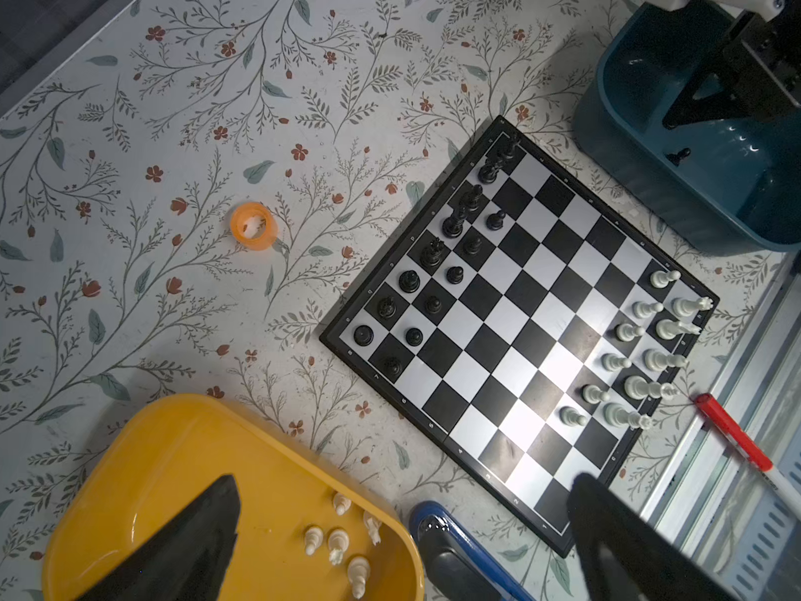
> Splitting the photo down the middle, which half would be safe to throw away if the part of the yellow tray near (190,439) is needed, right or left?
right
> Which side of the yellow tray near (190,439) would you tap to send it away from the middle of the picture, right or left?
right
